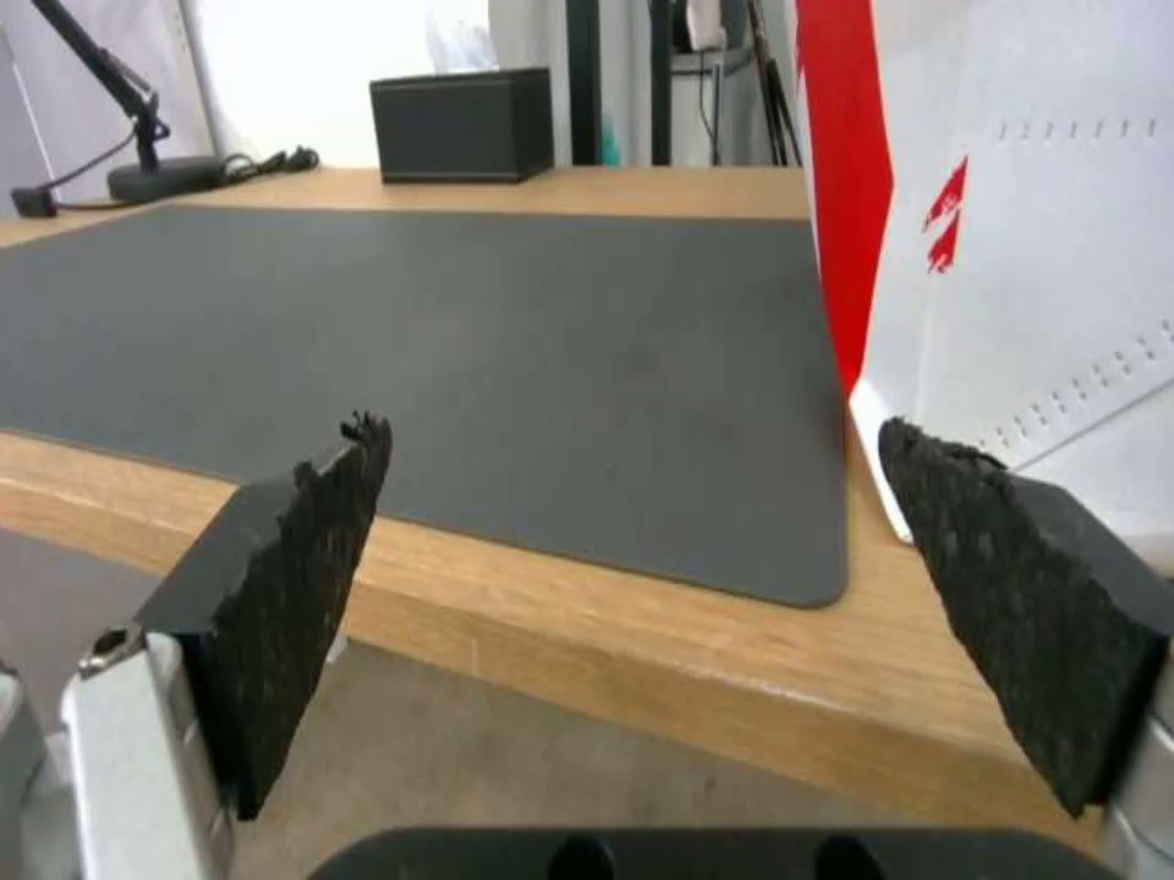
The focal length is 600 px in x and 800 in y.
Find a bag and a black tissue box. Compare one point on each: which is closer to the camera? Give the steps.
Bag: at (1052, 246), depth ~ 16.0 cm
Black tissue box: at (462, 108), depth ~ 73.1 cm
Comparison: 16.0 < 73.1
Closer: bag
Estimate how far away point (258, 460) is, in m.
0.26
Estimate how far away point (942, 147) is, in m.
0.17
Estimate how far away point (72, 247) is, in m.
0.57
